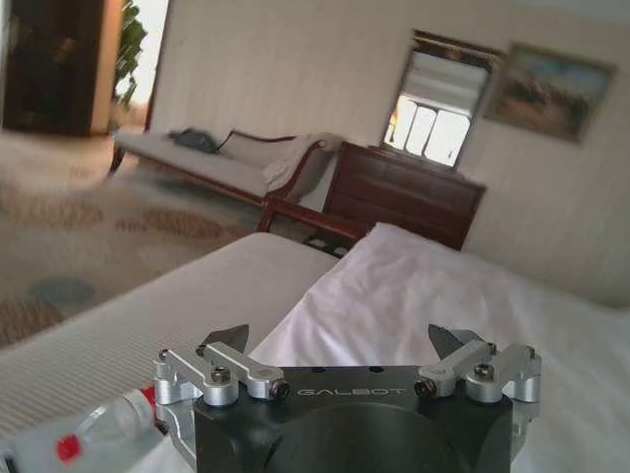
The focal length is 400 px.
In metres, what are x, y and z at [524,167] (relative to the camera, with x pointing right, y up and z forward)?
(1.743, 0.571, 3.270)

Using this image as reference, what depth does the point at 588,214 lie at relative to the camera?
3.21 metres

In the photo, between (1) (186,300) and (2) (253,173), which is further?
(2) (253,173)

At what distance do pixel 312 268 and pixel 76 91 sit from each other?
3984mm

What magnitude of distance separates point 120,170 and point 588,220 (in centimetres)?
408.0

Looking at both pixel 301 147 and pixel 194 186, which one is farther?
pixel 194 186

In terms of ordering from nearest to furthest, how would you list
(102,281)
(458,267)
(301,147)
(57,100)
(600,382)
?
(600,382) < (458,267) < (102,281) < (301,147) < (57,100)

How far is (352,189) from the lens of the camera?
10.543 ft

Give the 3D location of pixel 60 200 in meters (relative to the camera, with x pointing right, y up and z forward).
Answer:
(-1.647, 0.230, 2.558)

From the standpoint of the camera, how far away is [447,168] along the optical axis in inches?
133.50

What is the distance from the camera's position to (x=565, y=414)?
2.236 ft

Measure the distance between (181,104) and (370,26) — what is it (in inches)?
76.47

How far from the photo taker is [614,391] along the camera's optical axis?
825 millimetres

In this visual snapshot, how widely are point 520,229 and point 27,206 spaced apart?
361.2 cm

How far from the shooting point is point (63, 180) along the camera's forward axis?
9.584 feet

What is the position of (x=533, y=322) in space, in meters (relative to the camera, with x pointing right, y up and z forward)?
(0.607, -0.239, 1.085)

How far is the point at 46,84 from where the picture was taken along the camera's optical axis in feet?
12.73

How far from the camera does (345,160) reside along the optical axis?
3.19 meters

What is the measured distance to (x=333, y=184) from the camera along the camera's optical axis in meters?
3.25

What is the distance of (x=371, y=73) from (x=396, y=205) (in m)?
1.22

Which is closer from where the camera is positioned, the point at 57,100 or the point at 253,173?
the point at 253,173

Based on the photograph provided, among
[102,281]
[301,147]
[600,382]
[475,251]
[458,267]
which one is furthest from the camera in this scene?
[475,251]

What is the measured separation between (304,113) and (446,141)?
1287mm
